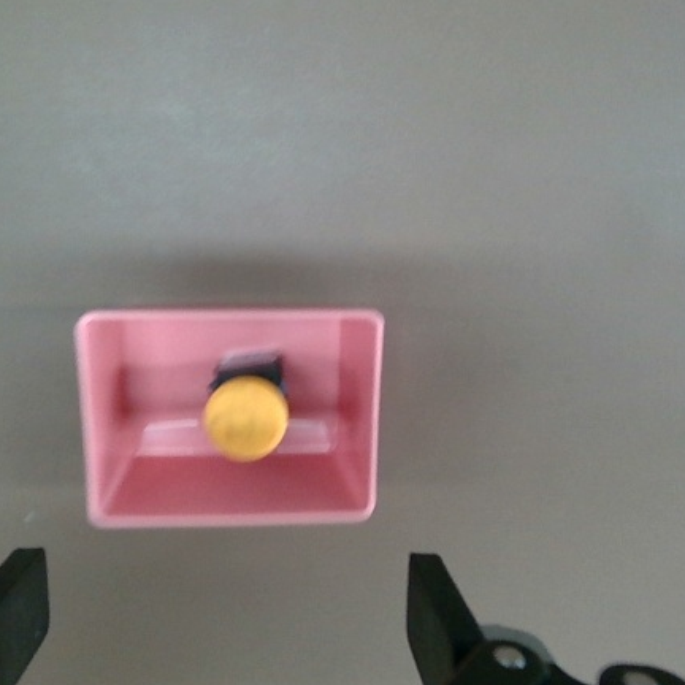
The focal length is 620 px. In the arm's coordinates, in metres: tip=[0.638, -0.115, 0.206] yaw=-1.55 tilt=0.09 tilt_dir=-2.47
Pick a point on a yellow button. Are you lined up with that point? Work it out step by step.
Yellow button: pixel (246, 409)
Spot straight below the gripper: (232, 423)
Offset right in the picture ~ 0.006 m
Offset up in the picture ~ 0.006 m
Picture right, in the arm's axes = (cos(yaw), sin(yaw)) = (cos(-1.55), sin(-1.55)) = (0.021, -1.000)
Picture up, in the arm's axes = (-sin(yaw), cos(yaw)) = (1.000, 0.021)
Move = offset right * picture right + offset up * picture up = 0.006 * (0.021, -1.000) + 0.006 * (1.000, 0.021) = (0.006, -0.006) m
Target = tip + move = (0.638, -0.115) + (0.006, -0.006) = (0.644, -0.121) m
Distance to move = sqrt(0.006**2 + (-0.006)**2) = 0.008 m
Lined up (within 0.02 m)? 0.008 < 0.02, so yes
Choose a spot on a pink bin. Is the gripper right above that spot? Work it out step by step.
Pink bin: pixel (159, 473)
Spot straight below the gripper: (232, 423)
Offset right in the picture ~ -0.043 m
Offset up in the picture ~ -0.050 m
Picture right, in the arm's axes = (cos(yaw), sin(yaw)) = (cos(-1.55), sin(-1.55)) = (0.021, -1.000)
Picture up, in the arm's axes = (-sin(yaw), cos(yaw)) = (1.000, 0.021)
Move = offset right * picture right + offset up * picture up = -0.043 * (0.021, -1.000) + (-0.050) * (1.000, 0.021) = (-0.051, 0.042) m
Target = tip + move = (0.638, -0.115) + (-0.051, 0.042) = (0.587, -0.073) m
Distance to move = sqrt((-0.051)**2 + 0.042**2) = 0.066 m
Lined up (within 0.02 m)? 0.066 >= 0.02, so no
